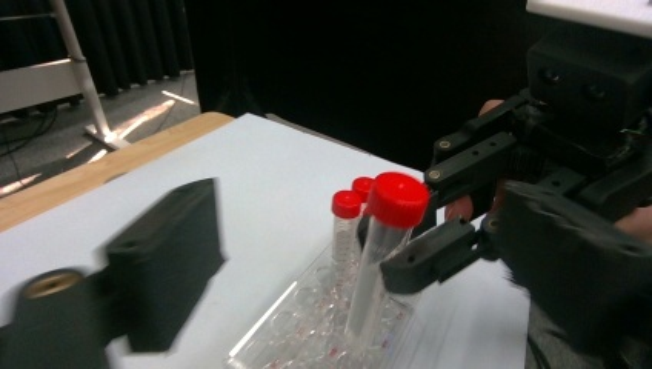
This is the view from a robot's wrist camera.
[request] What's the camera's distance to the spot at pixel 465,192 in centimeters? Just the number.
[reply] 17.0
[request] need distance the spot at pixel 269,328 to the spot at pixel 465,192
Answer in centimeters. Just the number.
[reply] 20.5
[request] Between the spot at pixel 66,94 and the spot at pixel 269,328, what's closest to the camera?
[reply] spot at pixel 269,328
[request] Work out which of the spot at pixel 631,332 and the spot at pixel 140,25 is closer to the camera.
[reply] spot at pixel 631,332
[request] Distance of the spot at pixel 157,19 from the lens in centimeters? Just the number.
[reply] 210.8
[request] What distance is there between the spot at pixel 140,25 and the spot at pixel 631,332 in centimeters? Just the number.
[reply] 253.1
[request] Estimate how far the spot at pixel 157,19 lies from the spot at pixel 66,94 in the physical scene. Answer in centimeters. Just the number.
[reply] 89.3
